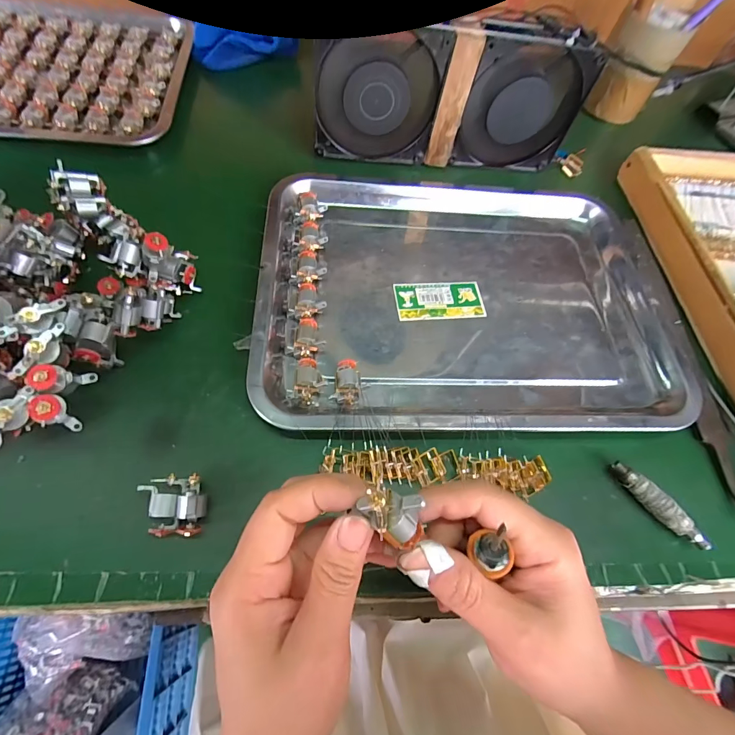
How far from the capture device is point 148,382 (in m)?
0.290

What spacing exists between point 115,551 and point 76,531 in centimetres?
2.7

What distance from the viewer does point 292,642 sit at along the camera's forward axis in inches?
5.78

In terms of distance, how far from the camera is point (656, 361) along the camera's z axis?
327 millimetres

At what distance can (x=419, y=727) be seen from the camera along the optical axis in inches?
12.39

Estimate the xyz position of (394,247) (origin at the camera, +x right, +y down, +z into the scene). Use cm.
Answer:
(2.6, -11.5, 37.3)

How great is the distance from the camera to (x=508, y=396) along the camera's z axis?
12.16 inches

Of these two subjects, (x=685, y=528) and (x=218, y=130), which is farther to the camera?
(x=218, y=130)

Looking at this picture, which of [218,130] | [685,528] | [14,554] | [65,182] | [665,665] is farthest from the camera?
[665,665]

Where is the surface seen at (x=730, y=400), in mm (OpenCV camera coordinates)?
(305, 28, 328)

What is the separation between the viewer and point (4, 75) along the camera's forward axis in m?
0.409

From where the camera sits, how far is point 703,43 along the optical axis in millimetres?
607

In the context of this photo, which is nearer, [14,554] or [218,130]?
[14,554]

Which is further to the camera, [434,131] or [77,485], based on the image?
[434,131]

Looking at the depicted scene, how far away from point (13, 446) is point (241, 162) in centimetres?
35.1

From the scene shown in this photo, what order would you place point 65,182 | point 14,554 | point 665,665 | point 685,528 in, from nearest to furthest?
point 14,554, point 685,528, point 65,182, point 665,665

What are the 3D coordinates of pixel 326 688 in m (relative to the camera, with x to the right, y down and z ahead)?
(-0.015, 0.121, 0.147)

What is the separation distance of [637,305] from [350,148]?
322 millimetres

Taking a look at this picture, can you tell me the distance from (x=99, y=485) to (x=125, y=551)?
47mm

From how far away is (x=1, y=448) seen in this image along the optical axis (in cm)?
25.1

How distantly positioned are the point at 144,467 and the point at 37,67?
474 millimetres

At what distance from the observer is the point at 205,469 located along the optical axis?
10.45 inches

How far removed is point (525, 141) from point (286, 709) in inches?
19.99
